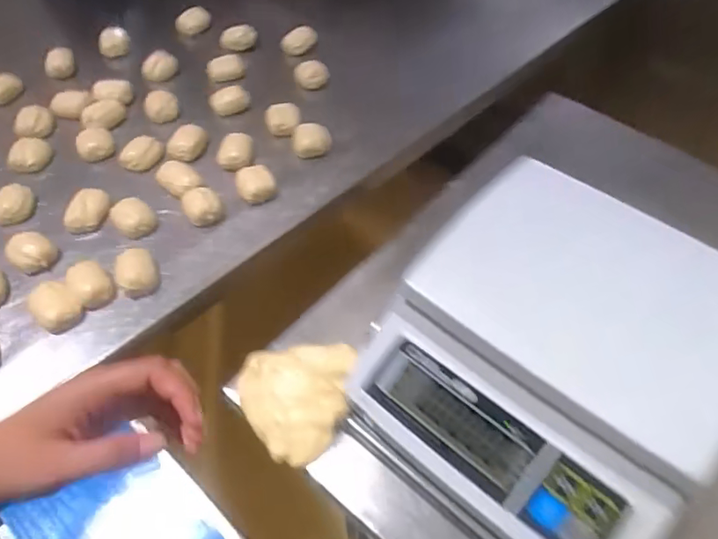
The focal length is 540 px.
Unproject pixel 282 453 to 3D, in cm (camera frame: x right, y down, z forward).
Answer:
(-6.4, 15.2, 45.1)

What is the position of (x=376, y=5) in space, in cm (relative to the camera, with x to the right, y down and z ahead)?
(3.9, -60.1, 124.1)

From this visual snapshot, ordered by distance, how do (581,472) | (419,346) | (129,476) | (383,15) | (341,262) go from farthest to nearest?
(383,15), (341,262), (129,476), (419,346), (581,472)

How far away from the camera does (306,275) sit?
0.714m

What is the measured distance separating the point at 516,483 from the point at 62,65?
99.4cm

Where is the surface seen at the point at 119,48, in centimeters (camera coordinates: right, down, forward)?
(-41.3, -38.0, 93.7)

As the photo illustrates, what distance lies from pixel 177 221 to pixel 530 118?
48.0cm

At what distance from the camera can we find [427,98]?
1.393 meters

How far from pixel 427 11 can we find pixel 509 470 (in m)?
1.101

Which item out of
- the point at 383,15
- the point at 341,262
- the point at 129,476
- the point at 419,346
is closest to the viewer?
the point at 419,346

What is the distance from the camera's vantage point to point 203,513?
23.57 inches

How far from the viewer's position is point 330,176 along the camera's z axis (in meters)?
0.784

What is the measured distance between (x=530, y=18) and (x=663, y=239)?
889 millimetres

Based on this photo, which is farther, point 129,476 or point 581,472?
point 129,476

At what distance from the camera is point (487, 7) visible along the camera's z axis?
1.152m

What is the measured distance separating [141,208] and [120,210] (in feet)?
0.089

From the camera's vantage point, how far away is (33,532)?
57.8cm

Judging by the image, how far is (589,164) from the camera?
65.7 centimetres

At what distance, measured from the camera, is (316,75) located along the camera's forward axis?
2.896 ft

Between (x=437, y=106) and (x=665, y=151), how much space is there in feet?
2.717

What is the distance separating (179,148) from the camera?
0.777 m

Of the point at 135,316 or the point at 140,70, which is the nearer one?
the point at 135,316

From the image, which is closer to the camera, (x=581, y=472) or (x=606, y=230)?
(x=581, y=472)
